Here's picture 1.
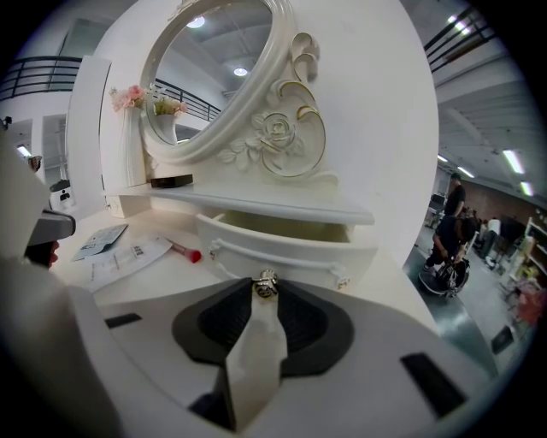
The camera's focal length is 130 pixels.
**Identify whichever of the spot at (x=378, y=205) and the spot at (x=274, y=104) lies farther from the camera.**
spot at (x=378, y=205)

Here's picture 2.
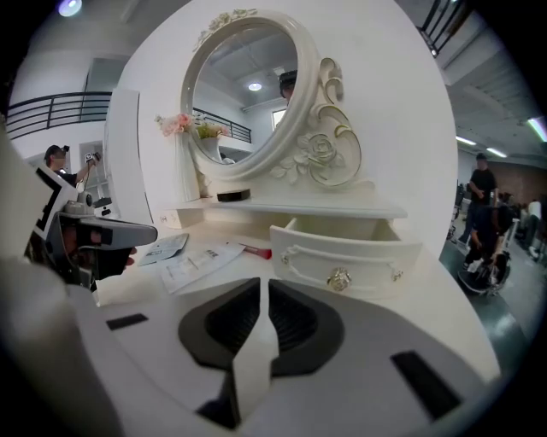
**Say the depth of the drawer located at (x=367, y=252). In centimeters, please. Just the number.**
10.2

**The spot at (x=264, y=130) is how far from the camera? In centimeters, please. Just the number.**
414.8

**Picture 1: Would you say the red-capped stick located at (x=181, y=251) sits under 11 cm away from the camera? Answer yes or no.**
No.

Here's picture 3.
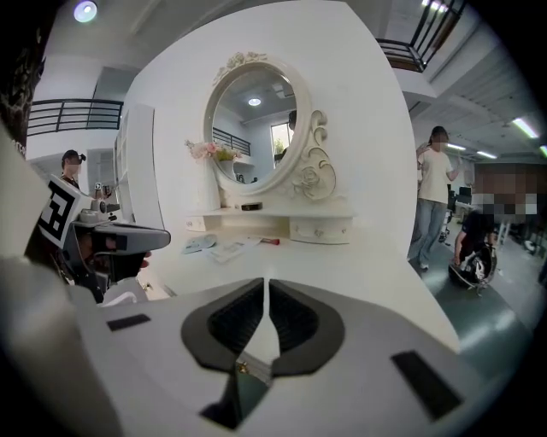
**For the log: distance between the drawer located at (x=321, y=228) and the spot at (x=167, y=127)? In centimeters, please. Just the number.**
117.5

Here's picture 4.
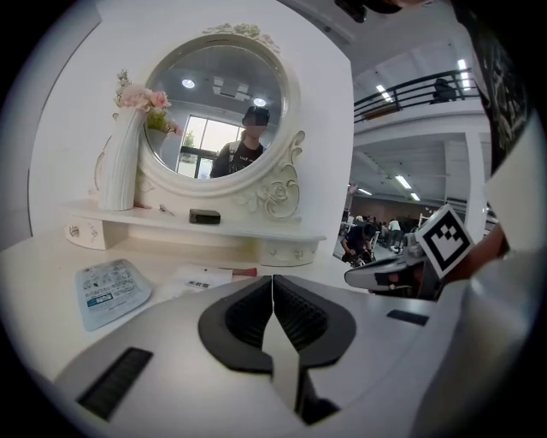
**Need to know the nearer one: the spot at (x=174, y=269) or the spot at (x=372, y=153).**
spot at (x=174, y=269)

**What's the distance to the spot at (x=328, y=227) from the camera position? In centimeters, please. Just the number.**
55.9

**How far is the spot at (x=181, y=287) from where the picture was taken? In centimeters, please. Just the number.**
17.2

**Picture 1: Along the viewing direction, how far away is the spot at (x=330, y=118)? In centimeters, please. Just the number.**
18.4

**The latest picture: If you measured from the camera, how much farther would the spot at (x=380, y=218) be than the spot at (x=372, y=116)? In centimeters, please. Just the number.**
208.9

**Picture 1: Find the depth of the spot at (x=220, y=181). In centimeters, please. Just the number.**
27.2

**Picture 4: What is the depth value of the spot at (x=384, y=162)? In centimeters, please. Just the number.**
278.7

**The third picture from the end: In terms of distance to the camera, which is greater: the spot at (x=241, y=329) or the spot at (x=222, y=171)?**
spot at (x=222, y=171)

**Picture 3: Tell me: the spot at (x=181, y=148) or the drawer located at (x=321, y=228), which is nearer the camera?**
drawer located at (x=321, y=228)

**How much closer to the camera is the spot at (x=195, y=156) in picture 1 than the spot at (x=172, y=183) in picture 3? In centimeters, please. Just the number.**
52.8

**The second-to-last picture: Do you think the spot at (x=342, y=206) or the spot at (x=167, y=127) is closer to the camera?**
spot at (x=342, y=206)

